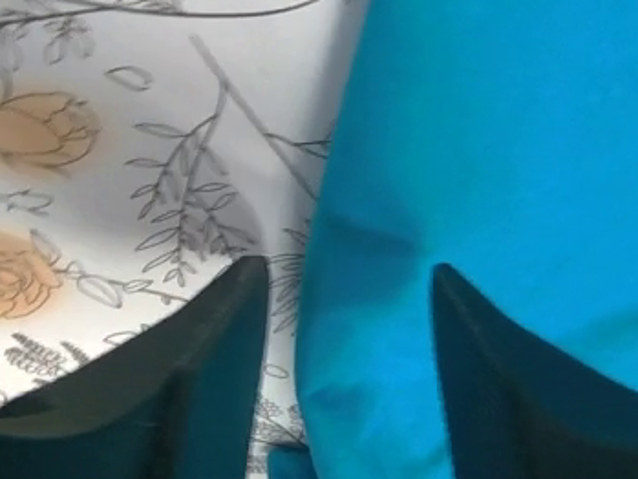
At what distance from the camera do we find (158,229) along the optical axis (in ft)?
0.487

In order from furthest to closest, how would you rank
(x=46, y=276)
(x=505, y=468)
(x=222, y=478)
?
(x=46, y=276) > (x=222, y=478) > (x=505, y=468)

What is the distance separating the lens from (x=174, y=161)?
0.451ft

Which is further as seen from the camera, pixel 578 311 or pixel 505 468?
pixel 578 311

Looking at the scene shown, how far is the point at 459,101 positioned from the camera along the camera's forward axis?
13.3cm

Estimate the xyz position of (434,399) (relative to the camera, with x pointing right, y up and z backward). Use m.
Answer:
(0.032, -0.044, -0.201)

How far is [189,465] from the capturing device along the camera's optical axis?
83 mm

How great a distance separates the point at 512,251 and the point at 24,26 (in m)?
0.111

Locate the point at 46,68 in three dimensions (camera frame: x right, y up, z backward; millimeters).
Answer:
(-46, 29, -121)

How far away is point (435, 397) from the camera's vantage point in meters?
0.201

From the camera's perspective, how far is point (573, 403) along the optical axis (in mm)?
76

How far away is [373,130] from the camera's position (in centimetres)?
13.5

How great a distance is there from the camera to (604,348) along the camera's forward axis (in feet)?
0.645

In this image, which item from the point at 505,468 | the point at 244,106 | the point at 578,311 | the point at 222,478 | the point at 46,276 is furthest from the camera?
the point at 578,311

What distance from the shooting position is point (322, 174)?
144 mm

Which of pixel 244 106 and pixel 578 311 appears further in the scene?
pixel 578 311

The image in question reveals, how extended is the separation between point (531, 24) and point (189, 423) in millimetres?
88

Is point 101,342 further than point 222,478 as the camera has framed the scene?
Yes

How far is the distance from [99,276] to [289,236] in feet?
0.136

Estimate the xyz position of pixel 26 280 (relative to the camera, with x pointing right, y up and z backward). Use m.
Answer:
(-0.061, -0.008, -0.154)

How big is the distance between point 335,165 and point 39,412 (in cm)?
7.8

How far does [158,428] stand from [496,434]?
3.5 centimetres
